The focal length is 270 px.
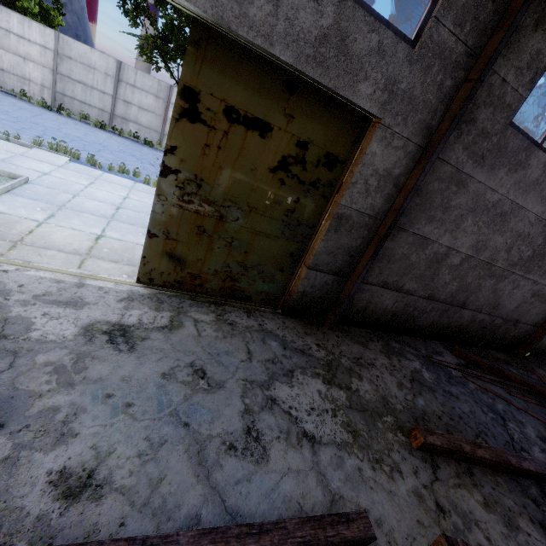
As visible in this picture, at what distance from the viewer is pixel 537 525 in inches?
144

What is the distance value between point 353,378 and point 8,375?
4675 millimetres

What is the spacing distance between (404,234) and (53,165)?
1007 cm

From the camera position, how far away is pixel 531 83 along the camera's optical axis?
4547 millimetres

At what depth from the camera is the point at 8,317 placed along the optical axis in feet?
10.8

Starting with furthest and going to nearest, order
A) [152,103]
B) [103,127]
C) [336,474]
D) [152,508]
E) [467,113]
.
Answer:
[152,103] → [103,127] → [467,113] → [336,474] → [152,508]

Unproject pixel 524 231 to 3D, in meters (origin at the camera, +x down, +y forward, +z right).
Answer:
(-0.97, 6.38, 5.87)

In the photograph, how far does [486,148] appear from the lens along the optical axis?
4957 mm

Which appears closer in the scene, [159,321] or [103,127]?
[159,321]

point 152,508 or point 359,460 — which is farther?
point 359,460

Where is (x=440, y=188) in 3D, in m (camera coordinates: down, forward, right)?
(-1.60, 5.14, 3.16)

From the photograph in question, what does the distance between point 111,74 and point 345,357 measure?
19811 mm

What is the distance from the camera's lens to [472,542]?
311 centimetres

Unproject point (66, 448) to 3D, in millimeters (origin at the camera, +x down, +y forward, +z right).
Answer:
(1555, 2422, -1835)

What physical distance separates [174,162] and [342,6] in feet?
9.55

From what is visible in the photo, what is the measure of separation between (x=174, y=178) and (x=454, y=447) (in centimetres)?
572

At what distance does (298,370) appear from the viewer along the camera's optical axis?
4.46 m

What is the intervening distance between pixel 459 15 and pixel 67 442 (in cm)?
686

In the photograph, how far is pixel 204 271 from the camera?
4984 millimetres

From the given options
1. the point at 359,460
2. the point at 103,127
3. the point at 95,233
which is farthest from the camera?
the point at 103,127

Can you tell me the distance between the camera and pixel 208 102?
3.71 m

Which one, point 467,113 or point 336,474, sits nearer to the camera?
point 336,474

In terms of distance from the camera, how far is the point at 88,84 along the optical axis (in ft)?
51.3
